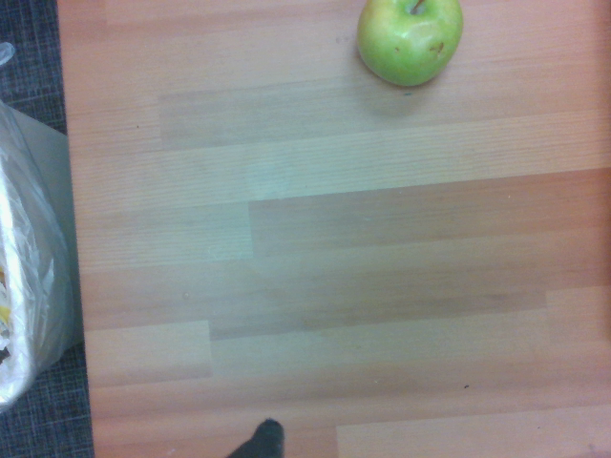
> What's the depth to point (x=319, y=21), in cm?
Close to 42.6 centimetres.
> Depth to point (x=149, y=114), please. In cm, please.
Approximately 42.8 centimetres.
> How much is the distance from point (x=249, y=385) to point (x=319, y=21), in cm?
Roughly 27.0 centimetres.
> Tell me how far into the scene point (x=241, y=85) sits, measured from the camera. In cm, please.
Somewhere near 42.7 centimetres.
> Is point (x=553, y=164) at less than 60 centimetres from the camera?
yes
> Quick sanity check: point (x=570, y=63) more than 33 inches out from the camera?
no
